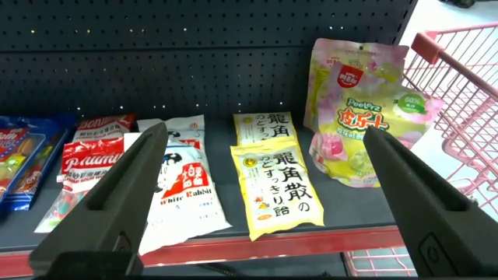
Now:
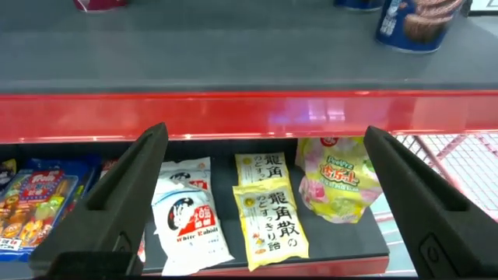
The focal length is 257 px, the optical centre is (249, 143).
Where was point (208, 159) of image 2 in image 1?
[201, 117]
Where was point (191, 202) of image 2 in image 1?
[179, 158]
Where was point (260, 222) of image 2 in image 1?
[263, 185]
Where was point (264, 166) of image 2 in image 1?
[267, 125]
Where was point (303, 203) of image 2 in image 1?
[314, 166]
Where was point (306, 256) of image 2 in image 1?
[322, 223]
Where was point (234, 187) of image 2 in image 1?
[232, 147]
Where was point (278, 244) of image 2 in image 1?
[286, 209]
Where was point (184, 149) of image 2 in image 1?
[173, 107]
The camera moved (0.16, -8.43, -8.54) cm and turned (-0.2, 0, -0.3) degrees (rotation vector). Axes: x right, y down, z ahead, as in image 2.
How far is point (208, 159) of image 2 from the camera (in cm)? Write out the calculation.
In image 1: (201, 117)
Lens distortion: small
Corrected for the turn = (201, 117) rotated by (0.2, 0, 0.3) degrees = (201, 116)
Shift in y = 116 - 159 = -43 px
Pixels from centre = 116 - 143 = -27 px
Depth = (focal length × move down - pixels from centre × move ahead) / shift = (257 × (-8.43) - (-27) × (-8.54)) / (-43) = (-2166.51 - 230.58) / (-43) = -2397.09 / (-43) = 55.7 cm
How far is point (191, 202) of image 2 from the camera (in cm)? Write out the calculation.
In image 1: (179, 158)
Lens distortion: small
Corrected for the turn = (179, 158) rotated by (0.2, 0, 0.3) degrees = (179, 157)
Shift in y = 157 - 202 = -45 px
Pixels from centre = 157 - 143 = 14 px
Depth = (focal length × move down - pixels from centre × move ahead) / shift = (257 × (-8.43) - 14 × (-8.54)) / (-45) = (-2166.51 - (-119.56)) / (-45) = -2046.95 / (-45) = 45.5 cm
